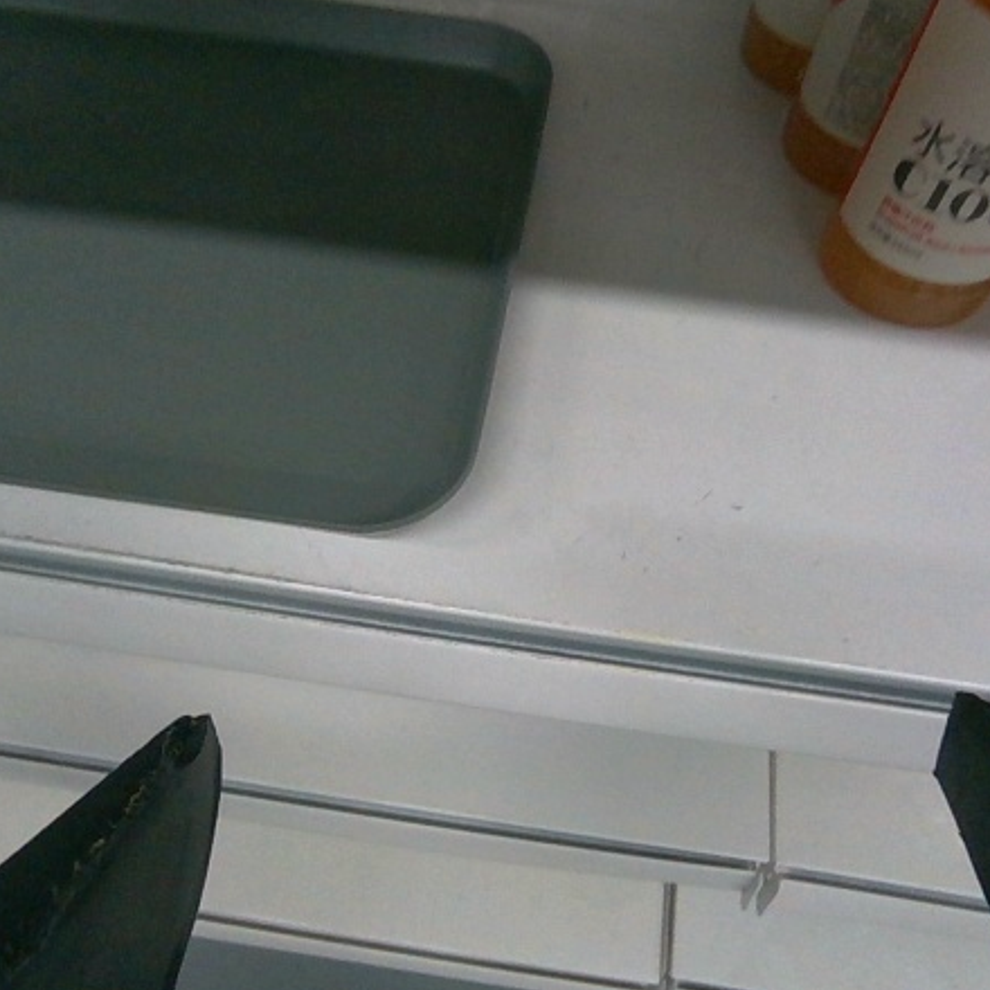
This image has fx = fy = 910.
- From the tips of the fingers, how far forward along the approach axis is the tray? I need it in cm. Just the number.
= 24.7
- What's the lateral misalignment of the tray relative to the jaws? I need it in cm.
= left 12.7
